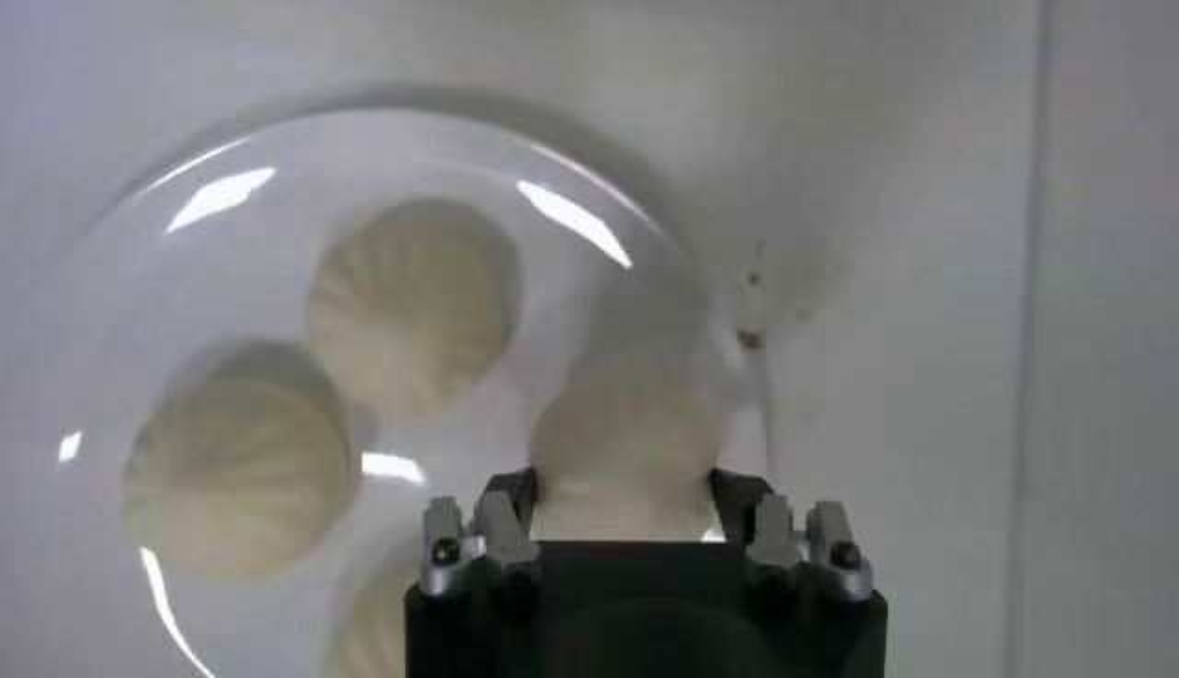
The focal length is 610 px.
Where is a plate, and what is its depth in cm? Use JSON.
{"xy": [139, 240], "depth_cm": 25.4}
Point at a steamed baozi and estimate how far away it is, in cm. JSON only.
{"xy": [411, 306], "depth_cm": 27.6}
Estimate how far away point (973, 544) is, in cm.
33.9
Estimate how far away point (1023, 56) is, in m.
0.347
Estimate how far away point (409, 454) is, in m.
0.289
